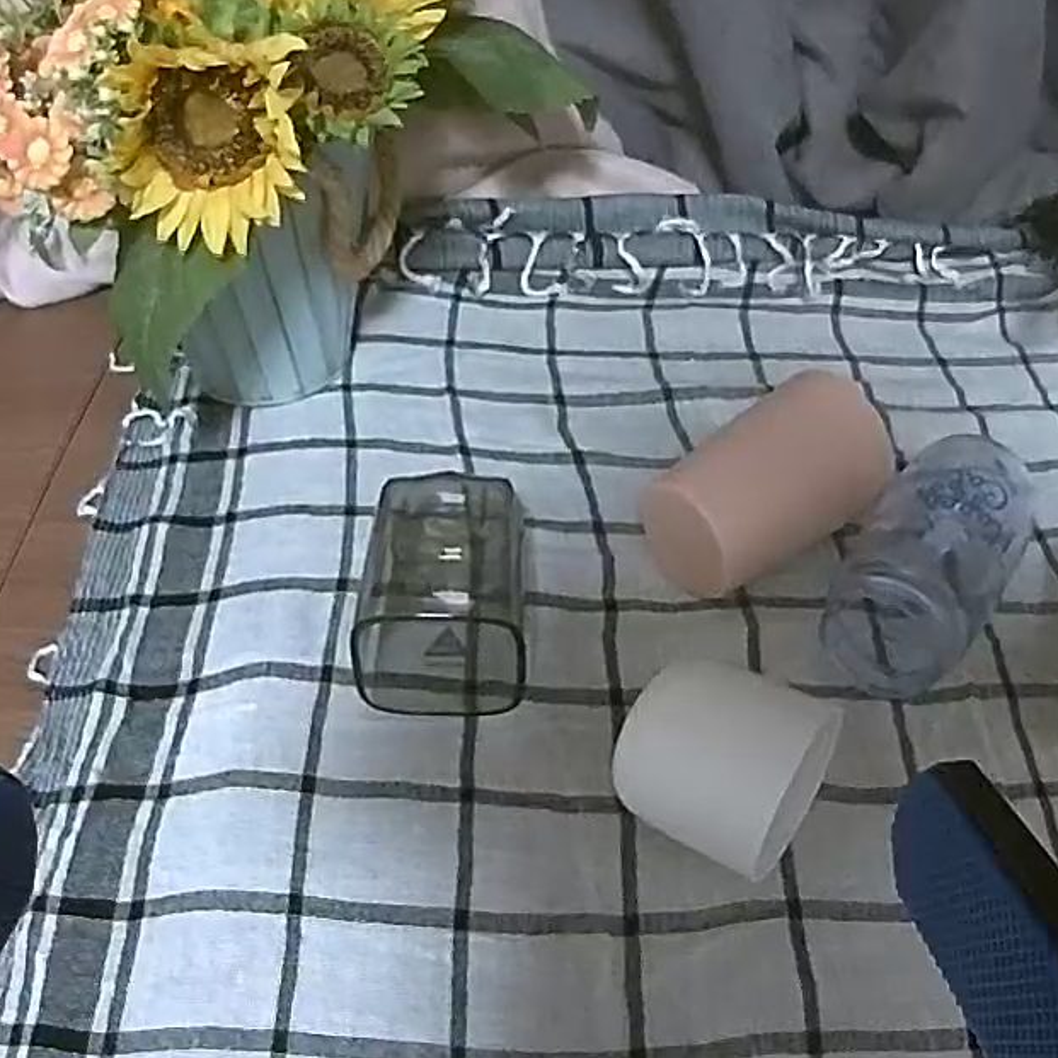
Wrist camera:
For someone looking through this camera's viewfinder, is the pink cup near 765,505 on their right or left?

right

Does moving the sunflower pot near 270,314 to the image centre require decreasing its x-coordinate?

no

Suppose the image is cut down the middle and the two halves trade places. Would the pink cup near 765,505 then sit in the right-hand half?

no

